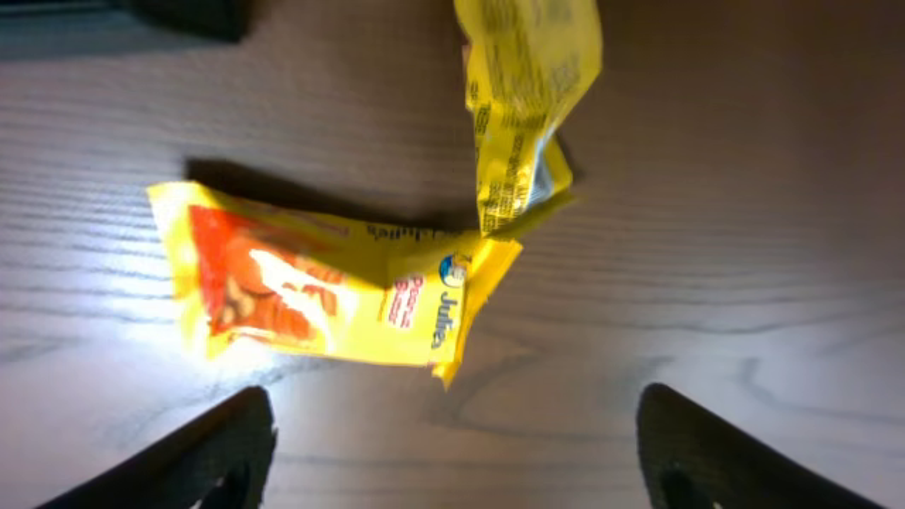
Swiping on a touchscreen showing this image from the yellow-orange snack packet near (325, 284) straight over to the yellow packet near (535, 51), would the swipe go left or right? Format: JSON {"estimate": "right"}
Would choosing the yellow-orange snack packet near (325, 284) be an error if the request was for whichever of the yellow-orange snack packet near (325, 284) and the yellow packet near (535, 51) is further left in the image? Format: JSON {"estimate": "no"}
